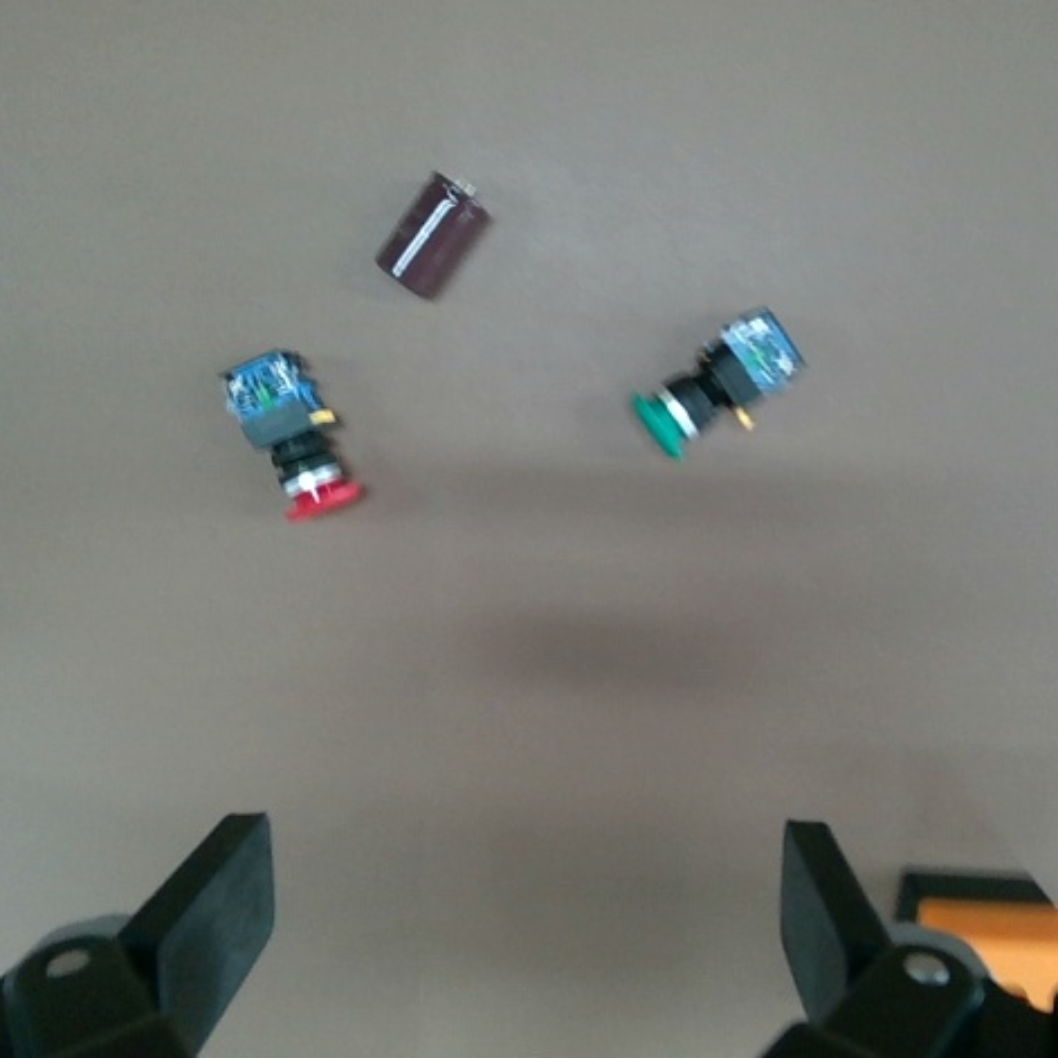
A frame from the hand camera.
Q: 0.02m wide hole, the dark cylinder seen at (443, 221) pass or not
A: No.
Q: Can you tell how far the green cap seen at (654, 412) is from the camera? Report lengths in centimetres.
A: Somewhere near 41.7cm.
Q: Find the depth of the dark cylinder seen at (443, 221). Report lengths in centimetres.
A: Around 39.9cm.
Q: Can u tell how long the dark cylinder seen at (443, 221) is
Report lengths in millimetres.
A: Estimated 53mm.
